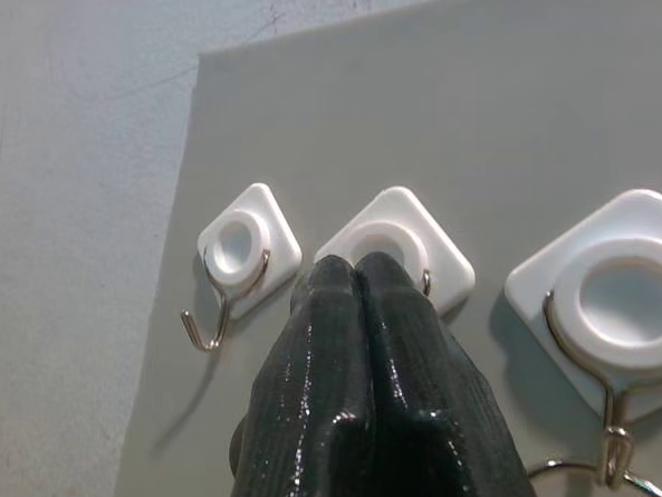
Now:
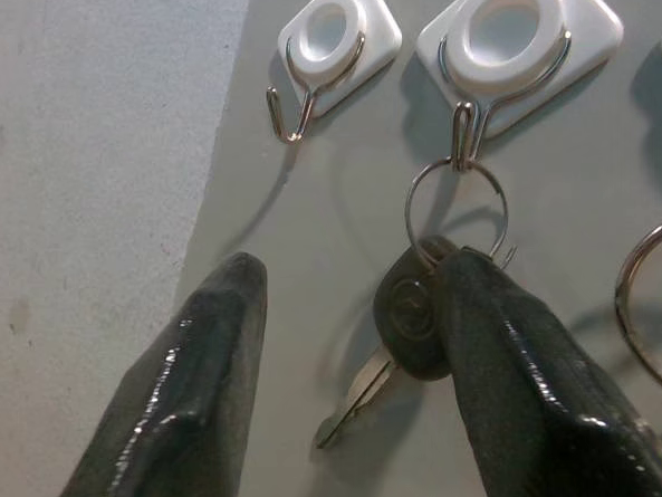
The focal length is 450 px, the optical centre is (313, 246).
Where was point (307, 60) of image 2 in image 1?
[221, 271]
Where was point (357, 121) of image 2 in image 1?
[269, 327]
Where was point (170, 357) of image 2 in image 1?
on the gripper
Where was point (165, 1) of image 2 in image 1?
[103, 186]
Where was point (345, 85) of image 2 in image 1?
[257, 294]
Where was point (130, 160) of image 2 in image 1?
[72, 336]
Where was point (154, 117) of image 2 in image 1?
[94, 297]
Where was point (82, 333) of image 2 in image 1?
out of view
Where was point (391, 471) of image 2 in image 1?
out of view
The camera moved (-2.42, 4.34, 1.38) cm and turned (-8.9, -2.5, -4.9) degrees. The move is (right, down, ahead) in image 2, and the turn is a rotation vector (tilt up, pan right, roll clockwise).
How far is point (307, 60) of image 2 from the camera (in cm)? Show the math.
Match in image 1: (221, 271)
Lens distortion: small
With the camera's turn undone = (221, 271) rotated by (8.9, 2.5, 4.9) degrees = (242, 194)
Shift in y = 194 - 60 = 134 px
Pixels from centre = 194 - 246 = -52 px
Depth = (focal length * move down - pixels from centre * move ahead) / shift = (450 * 4.34 - (-52) * 1.38) / 134 = (1953 - (-71.76)) / 134 = 2024.76 / 134 = 15.1 cm
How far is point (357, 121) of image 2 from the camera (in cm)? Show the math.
Match in image 1: (269, 327)
Lens distortion: small
With the camera's turn undone = (269, 327) rotated by (8.9, 2.5, 4.9) degrees = (286, 253)
Shift in y = 253 - 121 = 132 px
Pixels from centre = 253 - 246 = 7 px
Depth = (focal length * move down - pixels from centre * move ahead) / shift = (450 * 4.34 - 7 * 1.38) / 132 = (1953 - 9.66) / 132 = 1943.34 / 132 = 14.7 cm
